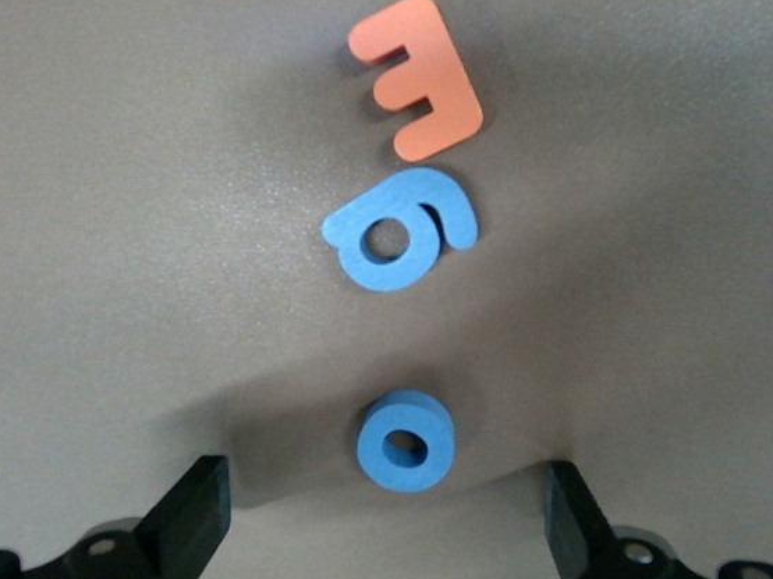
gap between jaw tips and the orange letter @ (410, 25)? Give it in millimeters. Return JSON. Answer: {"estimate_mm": 127}
